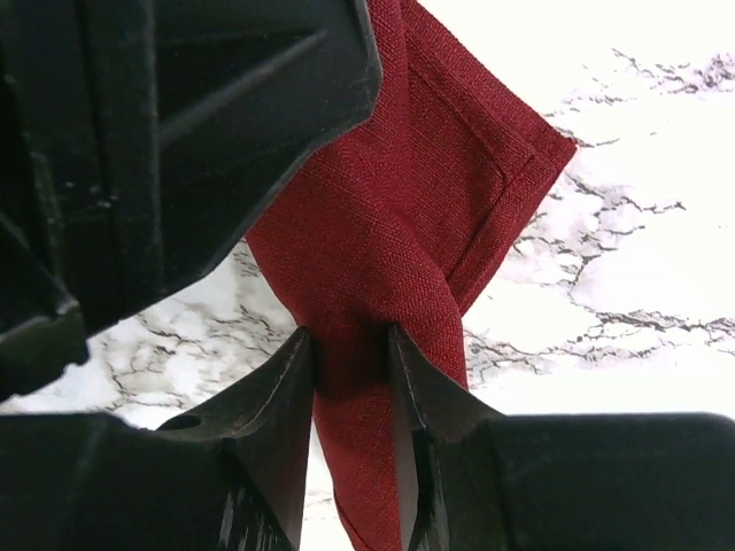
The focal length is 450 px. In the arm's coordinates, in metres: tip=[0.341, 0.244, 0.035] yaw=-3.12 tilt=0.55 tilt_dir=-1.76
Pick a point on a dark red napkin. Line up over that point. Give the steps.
Dark red napkin: pixel (399, 220)
Spot straight below the gripper: (352, 337)
Error right in the image ≈ 0.016 m
Error up in the image ≈ 0.037 m
Image right, in the arm's axes = (cos(yaw), sin(yaw)) = (cos(-3.12), sin(-3.12)) = (-1.000, -0.022)
Image up, in the arm's axes = (-sin(yaw), cos(yaw)) = (0.022, -1.000)
Move = error right × image right + error up × image up = 0.016 × (-1.000, -0.022) + 0.037 × (0.022, -1.000) = (-0.015, -0.037) m
New position = tip + move = (0.341, 0.244) + (-0.015, -0.037) = (0.326, 0.207) m
Length of the move = √((-0.015)² + (-0.037)²) = 0.040 m
Lined up before the move (within 0.02 m)? 0.040 ≥ 0.02, so no
